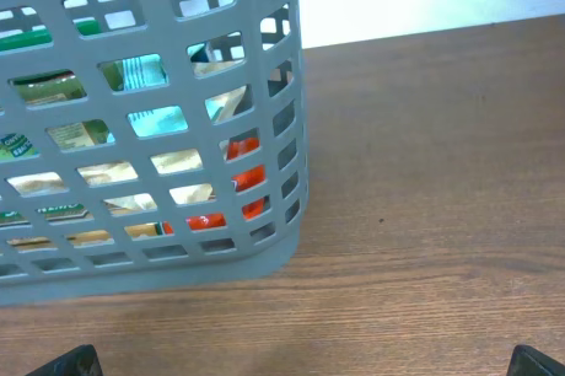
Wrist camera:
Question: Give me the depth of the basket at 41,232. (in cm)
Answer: Roughly 22.7 centimeters

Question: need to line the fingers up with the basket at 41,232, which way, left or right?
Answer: Left

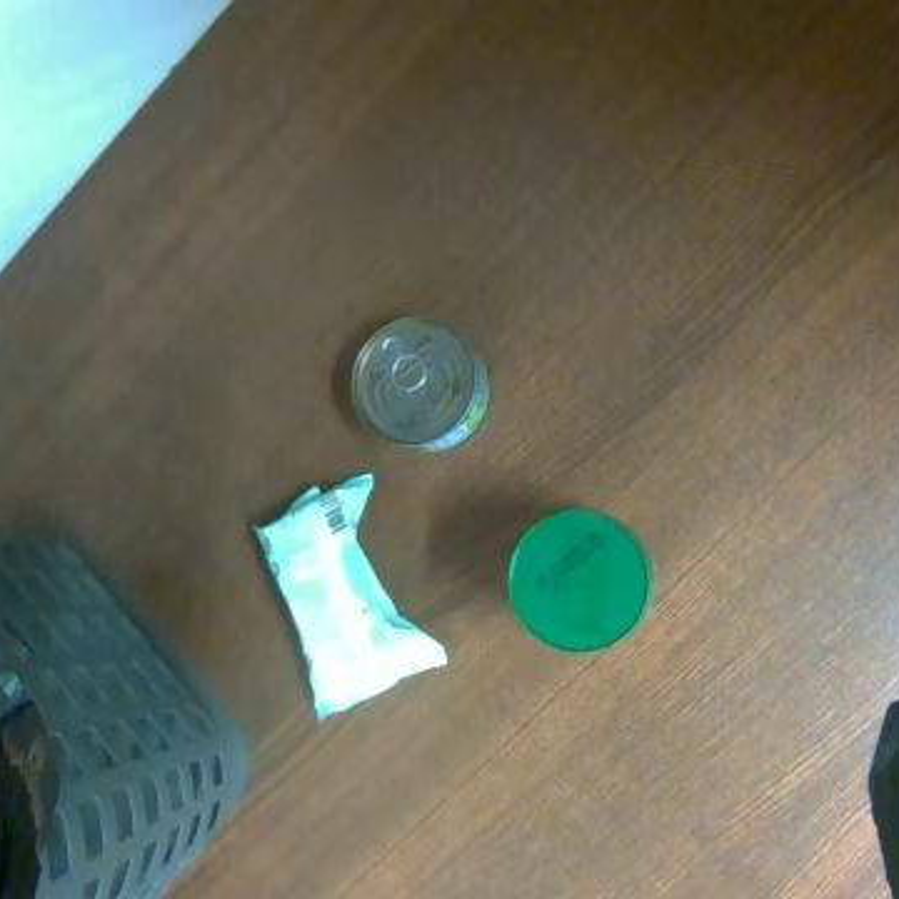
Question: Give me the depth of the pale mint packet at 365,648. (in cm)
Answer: Roughly 45.2 centimeters

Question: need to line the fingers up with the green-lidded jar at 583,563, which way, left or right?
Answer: Right

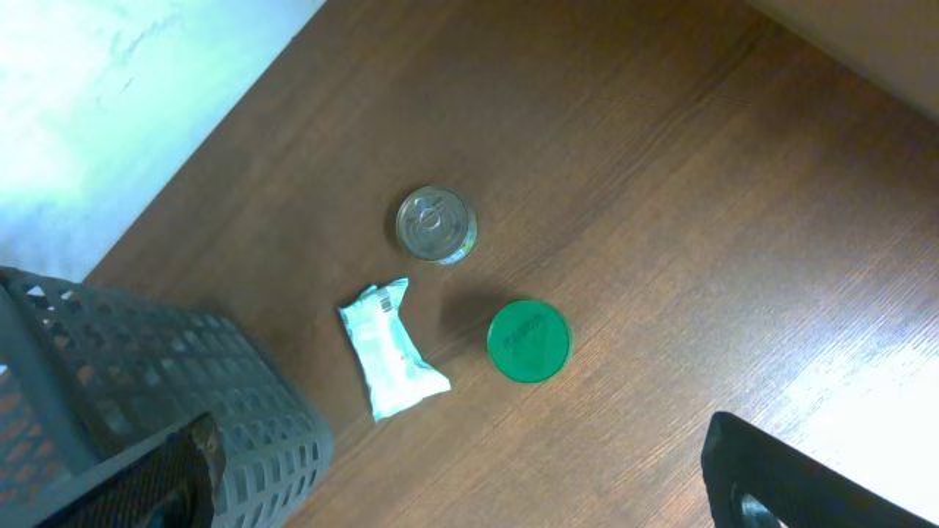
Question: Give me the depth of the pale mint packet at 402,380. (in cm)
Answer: Roughly 45.2 centimeters

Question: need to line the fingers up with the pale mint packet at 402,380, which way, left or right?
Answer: Left

